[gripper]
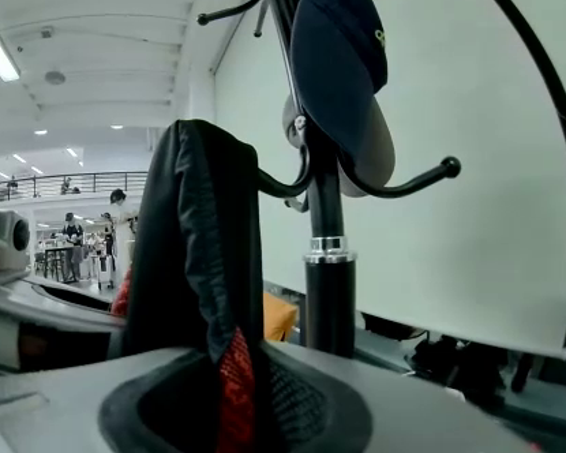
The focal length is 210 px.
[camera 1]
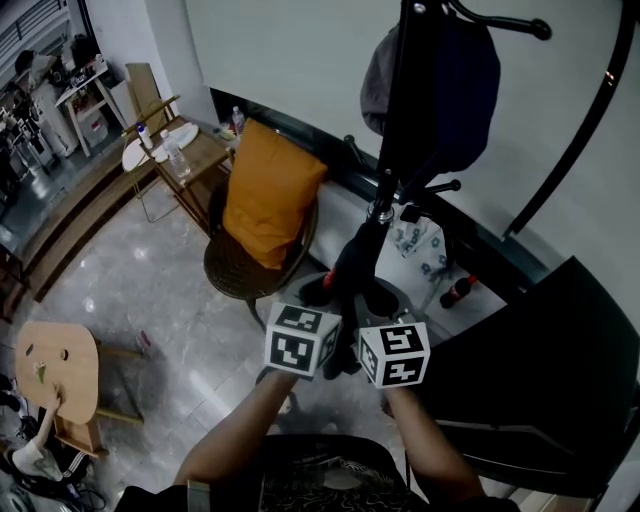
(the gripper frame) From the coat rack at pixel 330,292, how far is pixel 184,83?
2552mm

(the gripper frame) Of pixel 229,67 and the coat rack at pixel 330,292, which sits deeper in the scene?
Pixel 229,67

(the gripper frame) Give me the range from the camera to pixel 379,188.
198mm

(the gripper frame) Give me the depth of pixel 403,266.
489mm

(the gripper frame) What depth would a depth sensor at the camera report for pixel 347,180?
215mm

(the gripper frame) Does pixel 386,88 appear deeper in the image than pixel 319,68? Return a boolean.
True

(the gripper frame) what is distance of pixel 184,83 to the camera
1832mm

